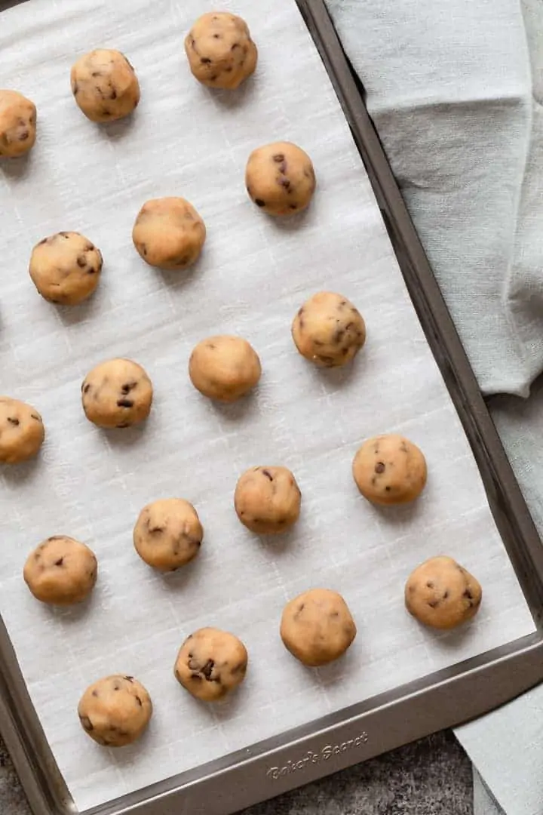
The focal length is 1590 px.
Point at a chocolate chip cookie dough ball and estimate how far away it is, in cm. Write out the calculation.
Pixel: (221, 50)
Opposite edges: (209, 13), (233, 90)
Size in the image = sqrt((233 - 209)^2 + (90 - 13)^2) = 81 px
Real size ≈ 4.2 cm
Depth = focal length * real size / size in the image = 1590 * 4.2 / 81 = 82.4 cm
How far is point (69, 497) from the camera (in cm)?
83.7
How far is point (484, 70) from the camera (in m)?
0.839
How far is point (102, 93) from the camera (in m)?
0.827
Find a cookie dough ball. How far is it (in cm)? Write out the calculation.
Pixel: (167, 533)
Opposite edges: (154, 567), (182, 498)
Size in the image = sqrt((182 - 154)^2 + (567 - 498)^2) = 74 px
Real size ≈ 3.8 cm
Depth = focal length * real size / size in the image = 1590 * 3.8 / 74 = 81.6 cm
